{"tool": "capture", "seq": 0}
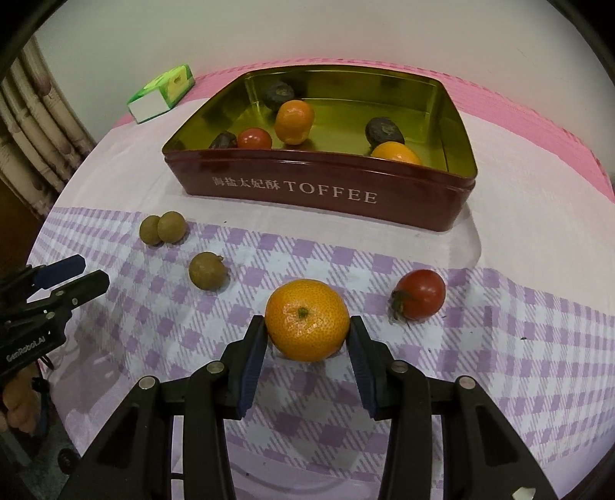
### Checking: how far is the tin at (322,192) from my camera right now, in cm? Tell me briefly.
Maybe 14.9 cm.

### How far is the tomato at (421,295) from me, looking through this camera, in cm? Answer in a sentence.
It's 10.8 cm away.

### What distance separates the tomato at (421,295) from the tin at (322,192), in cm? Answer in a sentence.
The distance is about 8.8 cm.

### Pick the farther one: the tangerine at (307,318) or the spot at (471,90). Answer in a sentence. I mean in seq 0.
The more distant is the spot at (471,90).

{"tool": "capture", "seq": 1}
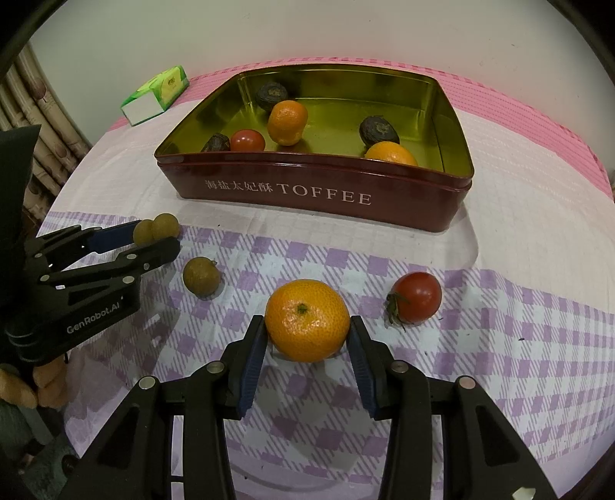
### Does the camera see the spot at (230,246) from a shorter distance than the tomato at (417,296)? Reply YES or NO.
NO

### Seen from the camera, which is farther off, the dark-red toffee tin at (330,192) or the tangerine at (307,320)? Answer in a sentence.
The dark-red toffee tin sits farther back.

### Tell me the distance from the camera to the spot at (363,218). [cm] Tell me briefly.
15.5 cm, roughly.

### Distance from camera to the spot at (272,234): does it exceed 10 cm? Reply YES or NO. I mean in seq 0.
YES

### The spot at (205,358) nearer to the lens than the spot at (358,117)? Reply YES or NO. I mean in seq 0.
YES

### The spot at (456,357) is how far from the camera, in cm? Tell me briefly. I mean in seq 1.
Maybe 10.6 cm.

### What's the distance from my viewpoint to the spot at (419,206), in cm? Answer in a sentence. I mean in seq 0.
The depth is 13.2 cm.

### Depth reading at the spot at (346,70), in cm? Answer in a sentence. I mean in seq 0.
It's about 19.9 cm away.

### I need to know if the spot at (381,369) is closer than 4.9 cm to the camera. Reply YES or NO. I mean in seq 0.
NO

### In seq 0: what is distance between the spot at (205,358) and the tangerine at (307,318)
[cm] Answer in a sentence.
It's about 7.7 cm.

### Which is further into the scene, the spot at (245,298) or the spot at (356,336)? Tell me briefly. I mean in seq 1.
the spot at (245,298)

